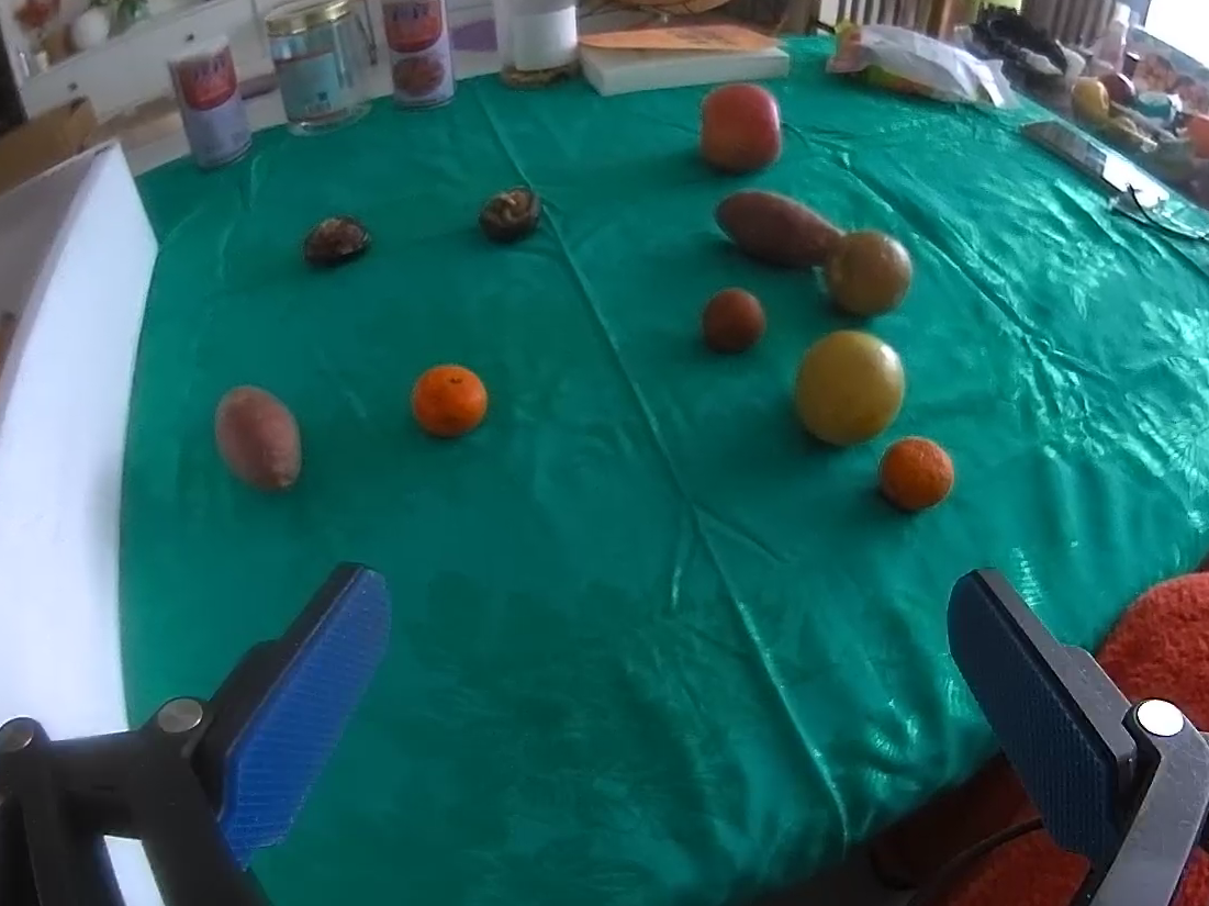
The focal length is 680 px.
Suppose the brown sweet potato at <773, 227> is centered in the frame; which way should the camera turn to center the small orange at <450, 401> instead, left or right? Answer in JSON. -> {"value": "left"}
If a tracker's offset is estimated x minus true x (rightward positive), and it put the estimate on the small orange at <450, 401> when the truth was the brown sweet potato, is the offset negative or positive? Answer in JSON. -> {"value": "negative"}
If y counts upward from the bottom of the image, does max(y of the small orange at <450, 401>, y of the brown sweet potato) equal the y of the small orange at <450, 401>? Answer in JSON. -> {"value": "no"}
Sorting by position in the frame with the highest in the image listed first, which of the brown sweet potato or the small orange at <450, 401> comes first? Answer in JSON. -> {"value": "the brown sweet potato"}
